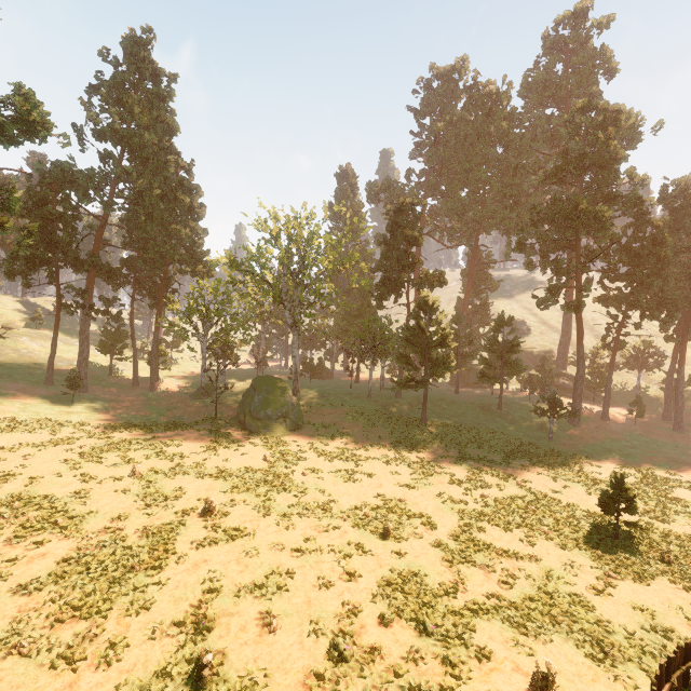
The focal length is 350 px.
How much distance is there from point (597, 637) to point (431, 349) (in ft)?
82.9

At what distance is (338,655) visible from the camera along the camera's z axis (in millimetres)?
10172

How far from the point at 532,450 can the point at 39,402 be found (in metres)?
47.5

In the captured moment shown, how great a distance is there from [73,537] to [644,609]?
2282 centimetres

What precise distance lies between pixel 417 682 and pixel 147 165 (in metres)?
50.1

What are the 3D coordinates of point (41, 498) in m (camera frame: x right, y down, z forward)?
(-15.08, 7.58, 17.14)

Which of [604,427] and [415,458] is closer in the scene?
[415,458]

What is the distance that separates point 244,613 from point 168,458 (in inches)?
593

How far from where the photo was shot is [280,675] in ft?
31.1

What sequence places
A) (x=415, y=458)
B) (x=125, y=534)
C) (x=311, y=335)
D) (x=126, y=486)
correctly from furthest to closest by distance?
(x=311, y=335) → (x=415, y=458) → (x=126, y=486) → (x=125, y=534)

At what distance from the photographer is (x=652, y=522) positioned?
20250mm

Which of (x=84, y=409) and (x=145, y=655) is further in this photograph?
(x=84, y=409)

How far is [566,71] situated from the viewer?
55.2 metres

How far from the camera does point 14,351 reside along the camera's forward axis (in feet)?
151

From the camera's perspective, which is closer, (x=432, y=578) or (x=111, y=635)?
(x=111, y=635)

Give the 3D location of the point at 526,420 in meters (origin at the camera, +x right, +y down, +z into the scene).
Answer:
(20.19, 8.38, 38.56)

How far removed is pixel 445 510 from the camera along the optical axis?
20.5m

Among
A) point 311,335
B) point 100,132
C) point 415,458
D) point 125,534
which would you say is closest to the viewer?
point 125,534

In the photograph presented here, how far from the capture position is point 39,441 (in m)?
25.8

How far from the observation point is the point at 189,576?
1299cm

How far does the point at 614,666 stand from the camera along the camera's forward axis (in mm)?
10516

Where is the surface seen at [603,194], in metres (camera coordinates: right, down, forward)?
(28.58, -16.72, 38.34)

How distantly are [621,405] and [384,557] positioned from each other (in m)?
53.5
